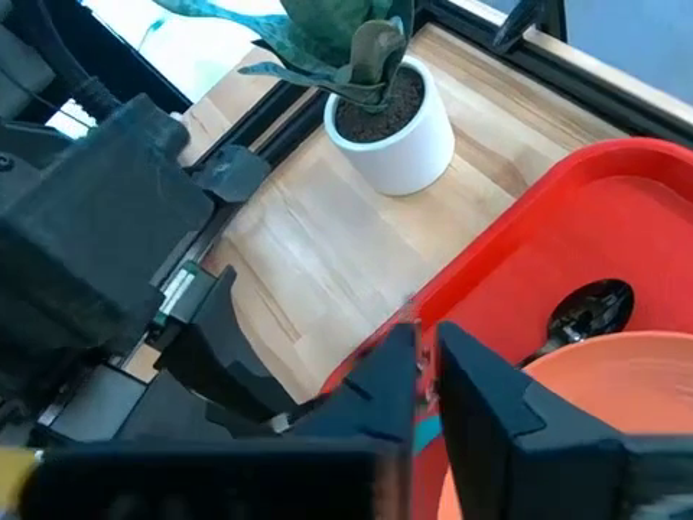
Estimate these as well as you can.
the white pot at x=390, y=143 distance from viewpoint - 36.1cm
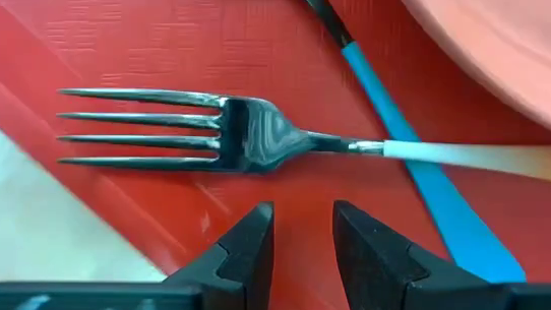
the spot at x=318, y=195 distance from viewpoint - 11.9cm
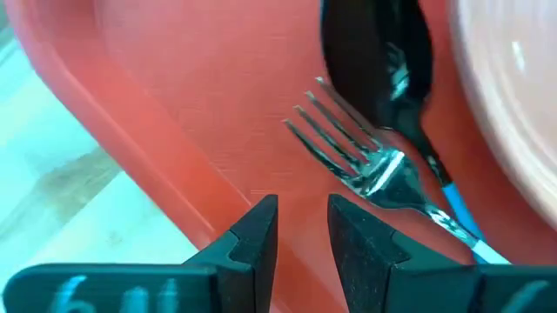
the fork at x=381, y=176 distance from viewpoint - 11.4cm
